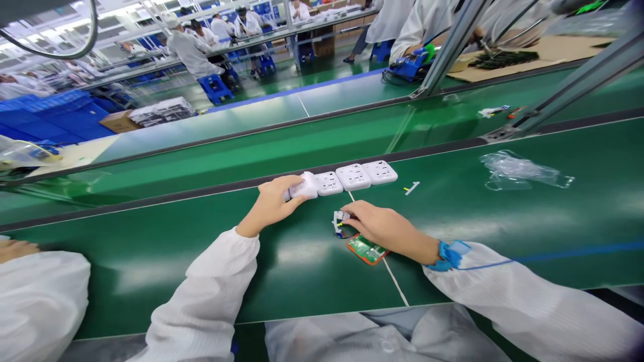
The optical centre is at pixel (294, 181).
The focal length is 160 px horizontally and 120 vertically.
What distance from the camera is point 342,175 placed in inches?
15.25

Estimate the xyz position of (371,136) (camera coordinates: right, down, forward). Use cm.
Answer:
(36.1, -28.3, 74.5)

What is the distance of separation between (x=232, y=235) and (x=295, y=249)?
0.580ft

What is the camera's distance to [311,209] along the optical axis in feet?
1.294

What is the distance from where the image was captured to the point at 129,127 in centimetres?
236.6

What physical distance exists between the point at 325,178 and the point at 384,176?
5.47 inches

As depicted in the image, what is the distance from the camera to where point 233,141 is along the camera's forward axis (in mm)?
611

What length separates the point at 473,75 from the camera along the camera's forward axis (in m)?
0.607

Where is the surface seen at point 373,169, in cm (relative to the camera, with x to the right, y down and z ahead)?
(19.1, -4.0, 38.7)

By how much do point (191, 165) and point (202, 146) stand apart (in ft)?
0.388

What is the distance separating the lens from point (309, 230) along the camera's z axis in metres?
0.389

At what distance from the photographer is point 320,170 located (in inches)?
16.94

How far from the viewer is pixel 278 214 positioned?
0.278 meters

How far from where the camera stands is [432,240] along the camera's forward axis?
24.7 cm

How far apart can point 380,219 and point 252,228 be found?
21.1 cm

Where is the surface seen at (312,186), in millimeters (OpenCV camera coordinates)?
(35, 12, 322)
